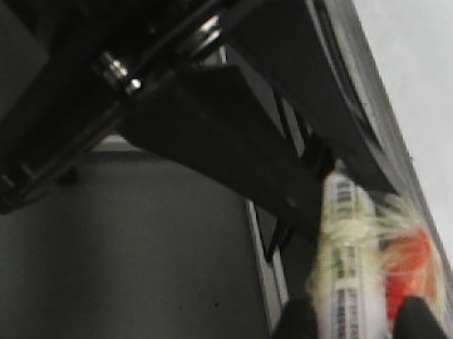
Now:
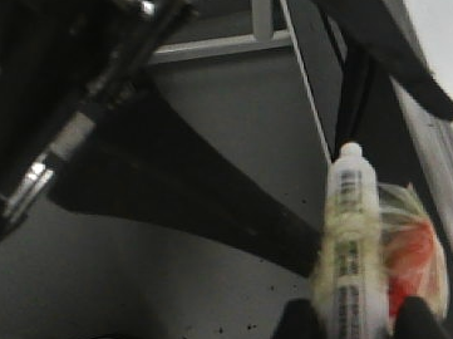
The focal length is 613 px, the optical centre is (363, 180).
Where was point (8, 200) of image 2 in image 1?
moved
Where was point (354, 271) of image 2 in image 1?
moved
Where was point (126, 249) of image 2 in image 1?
out of view
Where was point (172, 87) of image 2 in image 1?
[97, 177]
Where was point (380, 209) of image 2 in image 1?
moved
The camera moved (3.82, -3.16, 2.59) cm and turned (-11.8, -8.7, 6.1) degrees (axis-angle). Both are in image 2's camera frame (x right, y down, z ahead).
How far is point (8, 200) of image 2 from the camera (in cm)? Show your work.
Same point in image 1: it moved, so can't triangulate
Estimated depth ≈ 14.6 cm
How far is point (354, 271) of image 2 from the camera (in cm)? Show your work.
Same point in image 1: it moved, so can't triangulate
Estimated depth ≈ 12.2 cm
